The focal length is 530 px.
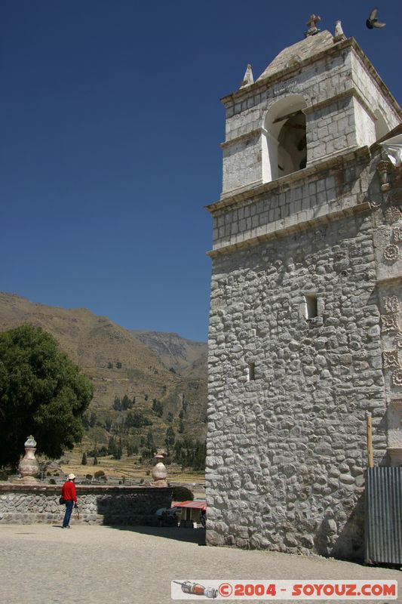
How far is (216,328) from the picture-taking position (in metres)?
11.9

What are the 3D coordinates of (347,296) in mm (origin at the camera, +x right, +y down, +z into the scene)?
(2725, -105, 9875)

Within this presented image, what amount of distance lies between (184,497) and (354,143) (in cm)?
2816

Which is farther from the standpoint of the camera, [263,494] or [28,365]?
[28,365]

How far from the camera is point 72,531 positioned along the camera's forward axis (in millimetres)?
12297

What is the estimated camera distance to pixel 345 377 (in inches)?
373

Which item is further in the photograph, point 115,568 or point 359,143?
point 359,143

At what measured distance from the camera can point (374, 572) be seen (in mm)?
7449

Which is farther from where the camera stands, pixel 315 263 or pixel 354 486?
pixel 315 263

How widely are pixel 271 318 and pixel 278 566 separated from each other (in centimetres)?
477

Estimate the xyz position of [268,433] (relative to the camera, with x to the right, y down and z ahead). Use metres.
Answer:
(1.32, 2.55, 10.29)

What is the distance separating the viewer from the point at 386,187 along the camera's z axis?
9875mm

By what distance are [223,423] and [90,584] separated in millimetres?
5440

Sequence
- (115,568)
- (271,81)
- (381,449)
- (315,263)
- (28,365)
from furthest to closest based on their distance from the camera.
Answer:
(28,365) → (271,81) → (315,263) → (381,449) → (115,568)

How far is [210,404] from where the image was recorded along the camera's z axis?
1145 cm

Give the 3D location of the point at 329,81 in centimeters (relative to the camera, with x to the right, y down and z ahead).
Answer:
(276, -470, 1134)

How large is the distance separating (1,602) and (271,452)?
6.12 m

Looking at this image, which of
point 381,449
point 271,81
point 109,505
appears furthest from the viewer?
point 109,505

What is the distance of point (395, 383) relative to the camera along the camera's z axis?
351 inches

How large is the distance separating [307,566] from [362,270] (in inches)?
201

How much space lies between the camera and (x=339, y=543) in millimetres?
8820

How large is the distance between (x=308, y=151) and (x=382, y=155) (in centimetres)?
180

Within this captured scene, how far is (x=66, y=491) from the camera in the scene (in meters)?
12.8
